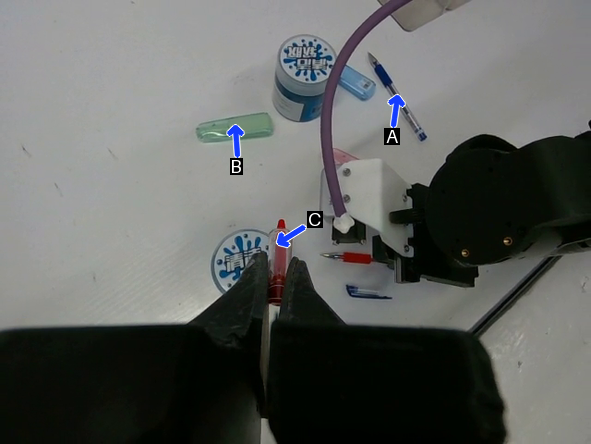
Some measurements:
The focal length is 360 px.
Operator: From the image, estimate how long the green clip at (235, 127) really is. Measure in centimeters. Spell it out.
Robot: nine centimetres
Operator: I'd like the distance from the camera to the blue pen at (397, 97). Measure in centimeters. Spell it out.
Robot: forty-five centimetres
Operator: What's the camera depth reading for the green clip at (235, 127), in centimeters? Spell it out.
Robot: forty centimetres
